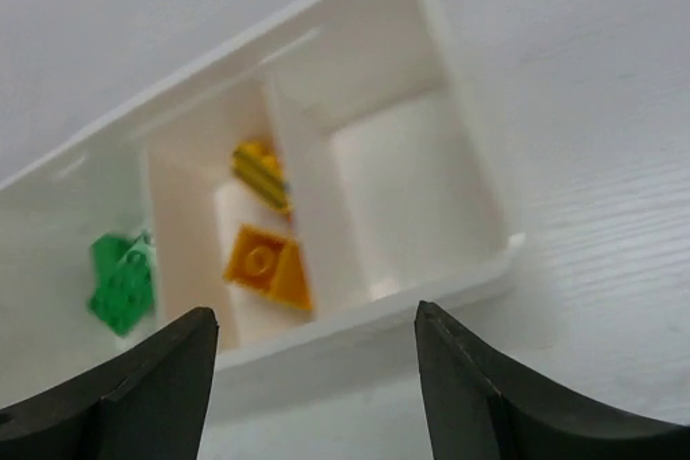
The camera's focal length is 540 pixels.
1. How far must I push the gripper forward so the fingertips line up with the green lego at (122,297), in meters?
around 0.108 meters
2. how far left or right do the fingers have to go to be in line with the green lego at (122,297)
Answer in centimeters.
left 12.3 centimeters
